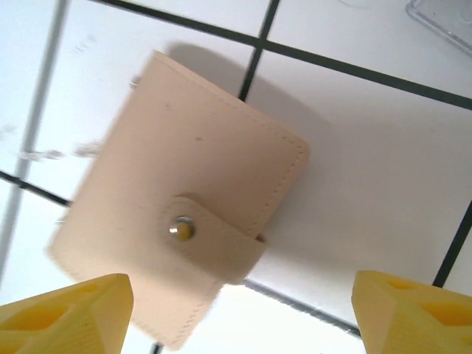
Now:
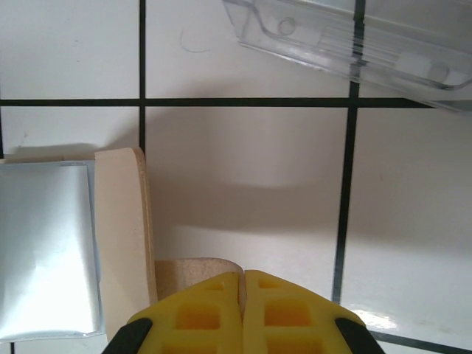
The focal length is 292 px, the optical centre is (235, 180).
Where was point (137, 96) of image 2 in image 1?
[255, 35]
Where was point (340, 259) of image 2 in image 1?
[441, 286]
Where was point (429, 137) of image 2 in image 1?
out of view
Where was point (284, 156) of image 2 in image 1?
[416, 156]
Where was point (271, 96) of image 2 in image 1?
[424, 83]
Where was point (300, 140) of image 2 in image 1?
[442, 143]
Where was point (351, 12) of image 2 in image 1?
out of view
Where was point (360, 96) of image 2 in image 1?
out of view
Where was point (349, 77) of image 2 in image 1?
out of view
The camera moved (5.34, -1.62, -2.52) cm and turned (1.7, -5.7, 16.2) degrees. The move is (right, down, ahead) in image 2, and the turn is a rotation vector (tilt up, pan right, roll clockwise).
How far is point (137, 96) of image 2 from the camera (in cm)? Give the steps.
Match in image 1: (255, 35)
Lens distortion: small
Without the rotation = (255, 35) rotated by (-1.7, 5.7, -16.2) degrees = (244, 41)
Parallax in x = 244 − 137 = 107 px
Pixels from centre = 244 − 235 = 9 px
Depth = (focal length × move right − pixels from centre × move ahead) ÷ parallax = (292 × 5.34 − 9 × (-2.52)) ÷ 107 = (1559.28 − (-22.68)) ÷ 107 = 1581.96 ÷ 107 = 14.8 cm
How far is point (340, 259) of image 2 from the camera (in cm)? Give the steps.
Match in image 1: (441, 286)
Lens distortion: small
Without the rotation = (441, 286) rotated by (-1.7, 5.7, -16.2) degrees = (515, 233)
Parallax in x = 515 − 340 = 175 px
Pixels from centre = 515 − 235 = 280 px
Depth = (focal length × move right − pixels from centre × move ahead) ÷ parallax = (292 × 5.34 − 280 × (-2.52)) ÷ 175 = (1559.28 − (-705.6)) ÷ 175 = 2264.88 ÷ 175 = 12.9 cm
